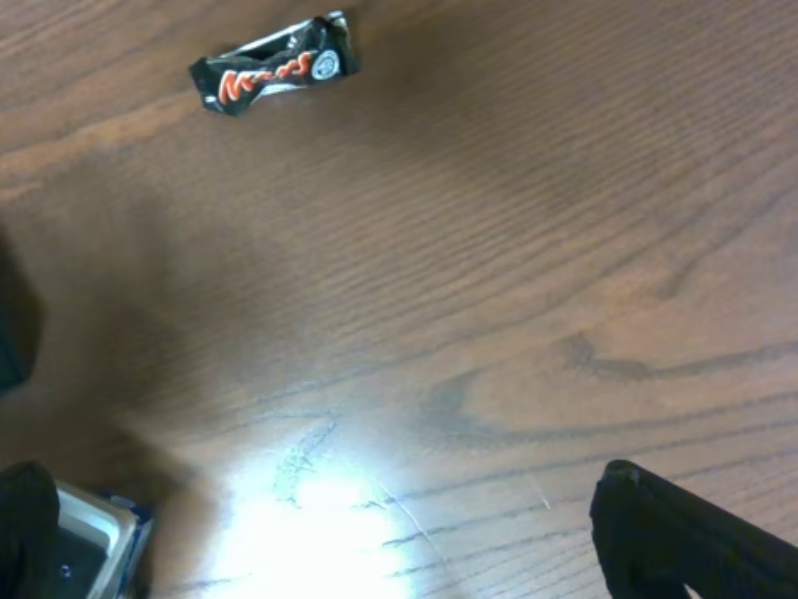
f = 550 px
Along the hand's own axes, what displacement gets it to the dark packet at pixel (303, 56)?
left: 11 mm, then up: 69 mm, then forward: 221 mm
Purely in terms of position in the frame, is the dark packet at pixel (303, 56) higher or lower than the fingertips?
higher
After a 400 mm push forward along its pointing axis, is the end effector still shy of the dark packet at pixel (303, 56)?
no
